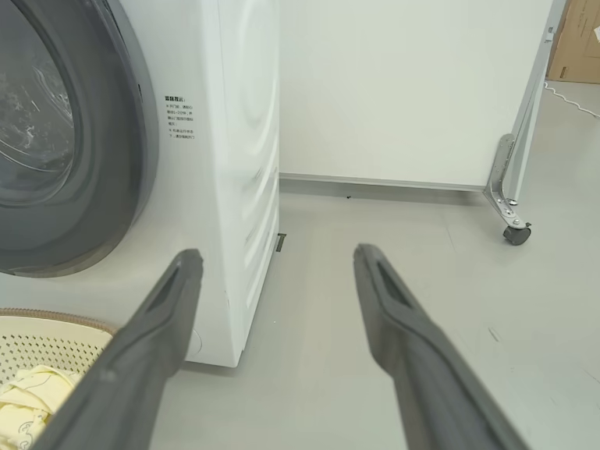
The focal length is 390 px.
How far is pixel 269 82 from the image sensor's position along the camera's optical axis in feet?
2.167

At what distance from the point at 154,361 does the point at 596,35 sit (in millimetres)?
3159

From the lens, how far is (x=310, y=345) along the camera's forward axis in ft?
2.306

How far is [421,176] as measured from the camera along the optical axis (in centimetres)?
108.3

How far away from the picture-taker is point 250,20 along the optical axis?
481 millimetres

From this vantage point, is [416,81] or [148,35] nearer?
[148,35]

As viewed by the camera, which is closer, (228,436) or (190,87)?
(190,87)

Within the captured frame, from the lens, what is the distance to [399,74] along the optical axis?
945 mm

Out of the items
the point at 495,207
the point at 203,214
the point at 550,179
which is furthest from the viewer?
the point at 550,179

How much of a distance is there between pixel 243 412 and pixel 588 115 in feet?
6.953

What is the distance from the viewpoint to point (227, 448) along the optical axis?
1.794 ft

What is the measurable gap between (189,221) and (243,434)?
1.064 ft

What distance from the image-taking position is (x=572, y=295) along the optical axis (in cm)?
82.6

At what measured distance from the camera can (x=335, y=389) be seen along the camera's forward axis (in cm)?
63.1

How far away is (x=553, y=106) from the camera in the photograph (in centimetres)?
200.3

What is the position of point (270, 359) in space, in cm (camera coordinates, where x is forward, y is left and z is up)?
(67.4, 5.1, -23.0)

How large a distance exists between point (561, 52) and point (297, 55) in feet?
7.477

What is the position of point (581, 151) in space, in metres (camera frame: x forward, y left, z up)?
(1.487, -1.058, 0.276)

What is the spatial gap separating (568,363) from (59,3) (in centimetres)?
87.5

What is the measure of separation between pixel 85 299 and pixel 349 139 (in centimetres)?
73.6

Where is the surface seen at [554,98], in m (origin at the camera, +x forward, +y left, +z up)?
(2.134, -1.382, 0.688)

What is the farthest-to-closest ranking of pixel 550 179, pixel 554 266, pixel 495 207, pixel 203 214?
pixel 550 179, pixel 495 207, pixel 554 266, pixel 203 214

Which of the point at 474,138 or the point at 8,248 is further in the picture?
the point at 474,138
